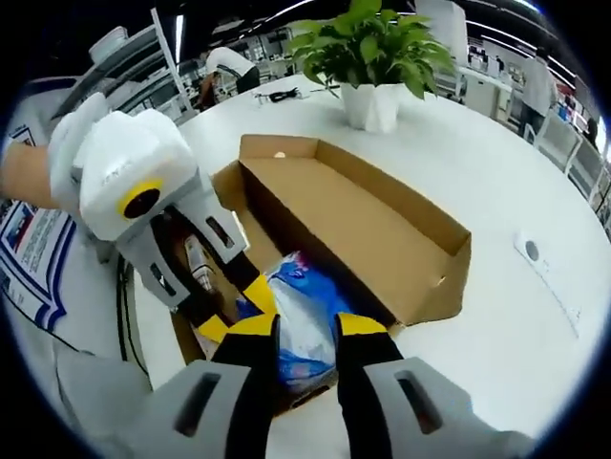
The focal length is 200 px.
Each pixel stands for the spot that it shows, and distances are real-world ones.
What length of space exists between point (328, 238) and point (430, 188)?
0.787 ft

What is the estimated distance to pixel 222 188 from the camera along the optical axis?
0.288 m

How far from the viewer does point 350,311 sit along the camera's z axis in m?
0.153

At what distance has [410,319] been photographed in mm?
111

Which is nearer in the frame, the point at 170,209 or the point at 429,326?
the point at 170,209

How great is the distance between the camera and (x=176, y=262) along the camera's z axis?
12.2 centimetres

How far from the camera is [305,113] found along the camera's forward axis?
59.2cm

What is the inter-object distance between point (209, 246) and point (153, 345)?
25.7 centimetres

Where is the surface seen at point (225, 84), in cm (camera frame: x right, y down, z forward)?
(-208.7, -363.3, 393.5)

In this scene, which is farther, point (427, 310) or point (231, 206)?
point (231, 206)

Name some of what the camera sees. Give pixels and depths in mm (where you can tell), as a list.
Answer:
- white table (496, 316)
- blue-and-white plastic pack (291, 306): 170 mm
- potted plant (368, 57): 220 mm
- lid (353, 225): 197 mm

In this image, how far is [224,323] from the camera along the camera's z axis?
12.8cm

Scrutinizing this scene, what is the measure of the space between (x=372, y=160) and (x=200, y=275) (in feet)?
1.176

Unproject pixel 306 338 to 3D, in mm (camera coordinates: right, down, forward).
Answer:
(0, 94, 150)

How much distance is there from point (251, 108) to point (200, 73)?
5.965m

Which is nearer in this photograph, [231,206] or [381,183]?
[381,183]

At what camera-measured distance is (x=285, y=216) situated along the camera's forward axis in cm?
21.2

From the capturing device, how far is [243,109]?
0.811 meters
